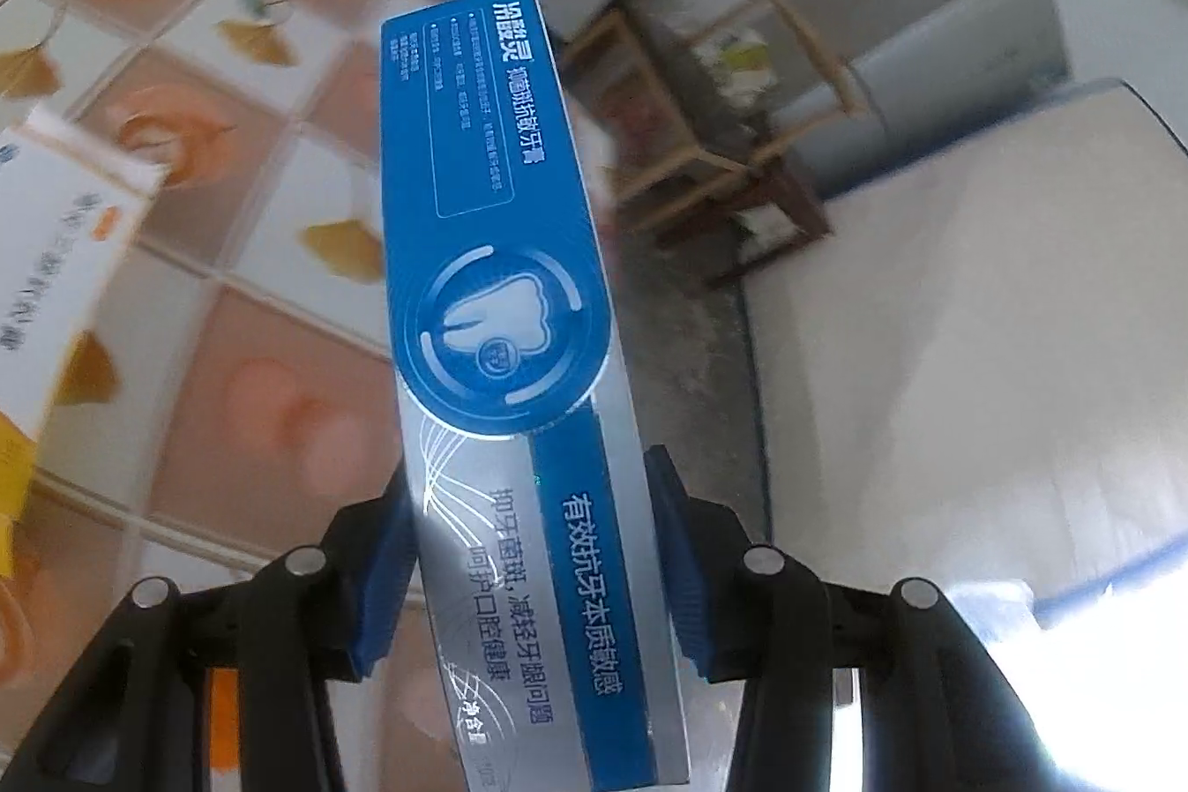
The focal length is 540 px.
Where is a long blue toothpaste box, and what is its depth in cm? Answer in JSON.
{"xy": [541, 579], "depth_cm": 9.4}
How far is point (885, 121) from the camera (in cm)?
149.6
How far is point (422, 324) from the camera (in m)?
0.11
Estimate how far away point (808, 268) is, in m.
1.63
